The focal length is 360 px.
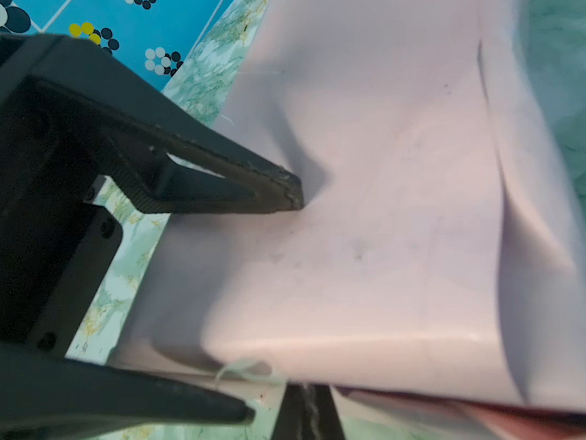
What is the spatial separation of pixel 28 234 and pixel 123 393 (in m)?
0.061

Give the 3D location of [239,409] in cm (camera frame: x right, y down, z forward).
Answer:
(-1.3, 4.3, 9.4)

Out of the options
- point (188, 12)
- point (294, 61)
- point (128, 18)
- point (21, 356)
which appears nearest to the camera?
point (21, 356)

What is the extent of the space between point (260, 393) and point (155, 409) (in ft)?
0.083

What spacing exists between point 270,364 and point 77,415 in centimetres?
4.0

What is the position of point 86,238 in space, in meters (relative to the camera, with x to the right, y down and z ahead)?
(-0.071, 0.005, 0.127)

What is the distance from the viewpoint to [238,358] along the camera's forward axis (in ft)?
0.284

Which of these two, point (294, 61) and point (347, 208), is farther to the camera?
point (294, 61)

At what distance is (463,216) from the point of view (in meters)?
0.069

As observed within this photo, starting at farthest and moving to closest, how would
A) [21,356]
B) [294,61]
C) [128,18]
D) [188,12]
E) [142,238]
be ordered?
[188,12], [128,18], [142,238], [294,61], [21,356]

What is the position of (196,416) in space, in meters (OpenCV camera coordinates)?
(-0.022, 0.042, 0.088)

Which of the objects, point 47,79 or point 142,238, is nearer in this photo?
point 47,79

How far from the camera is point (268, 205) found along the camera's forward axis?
0.111 meters

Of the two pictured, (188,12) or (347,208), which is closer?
(347,208)

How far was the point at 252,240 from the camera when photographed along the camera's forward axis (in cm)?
10.8

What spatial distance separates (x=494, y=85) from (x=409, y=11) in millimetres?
48

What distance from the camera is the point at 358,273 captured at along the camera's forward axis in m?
0.076

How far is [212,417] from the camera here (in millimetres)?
90

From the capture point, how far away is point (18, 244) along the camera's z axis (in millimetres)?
107

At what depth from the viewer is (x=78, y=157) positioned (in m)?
0.119

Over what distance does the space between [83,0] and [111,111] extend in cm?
63.5

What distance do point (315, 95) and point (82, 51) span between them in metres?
0.073

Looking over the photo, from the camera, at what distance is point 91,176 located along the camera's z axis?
0.420 feet
